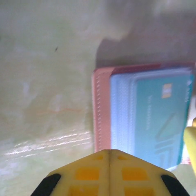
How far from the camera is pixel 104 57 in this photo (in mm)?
109

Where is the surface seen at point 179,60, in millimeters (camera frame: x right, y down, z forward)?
(72, -33, 136)

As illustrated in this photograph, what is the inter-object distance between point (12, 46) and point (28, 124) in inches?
1.82

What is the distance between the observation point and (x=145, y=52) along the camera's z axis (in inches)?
4.76

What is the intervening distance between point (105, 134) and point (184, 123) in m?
0.071

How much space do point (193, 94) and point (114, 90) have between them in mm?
78

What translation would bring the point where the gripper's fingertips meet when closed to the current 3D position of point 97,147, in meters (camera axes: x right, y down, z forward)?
(-0.008, 0.008, 0.029)

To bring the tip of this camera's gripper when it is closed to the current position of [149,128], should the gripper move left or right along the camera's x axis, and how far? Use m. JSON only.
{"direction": "right", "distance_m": 0.033}

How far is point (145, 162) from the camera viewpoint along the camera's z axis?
7.2cm

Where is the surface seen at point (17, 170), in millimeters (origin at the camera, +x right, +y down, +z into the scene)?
(-52, 48, 107)

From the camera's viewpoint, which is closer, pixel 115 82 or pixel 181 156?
pixel 115 82

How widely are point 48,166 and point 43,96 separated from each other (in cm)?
5.1

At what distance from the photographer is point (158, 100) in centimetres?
11.8

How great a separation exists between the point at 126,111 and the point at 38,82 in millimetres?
60

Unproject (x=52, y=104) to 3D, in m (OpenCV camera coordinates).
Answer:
(-0.029, 0.004, 0.105)

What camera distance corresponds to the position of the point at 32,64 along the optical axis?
9.4cm

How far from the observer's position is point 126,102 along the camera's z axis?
0.110 metres

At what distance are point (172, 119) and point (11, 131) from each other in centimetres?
11.8

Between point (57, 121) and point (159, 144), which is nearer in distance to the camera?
point (57, 121)

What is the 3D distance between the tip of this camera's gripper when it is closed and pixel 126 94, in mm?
37

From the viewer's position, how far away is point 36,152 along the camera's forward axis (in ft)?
0.357

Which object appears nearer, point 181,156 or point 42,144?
point 42,144

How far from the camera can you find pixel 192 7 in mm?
126

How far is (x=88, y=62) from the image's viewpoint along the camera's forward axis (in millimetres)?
106

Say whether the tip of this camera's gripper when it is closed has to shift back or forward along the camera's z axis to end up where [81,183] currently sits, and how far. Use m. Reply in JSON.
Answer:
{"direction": "back", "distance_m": 0.036}
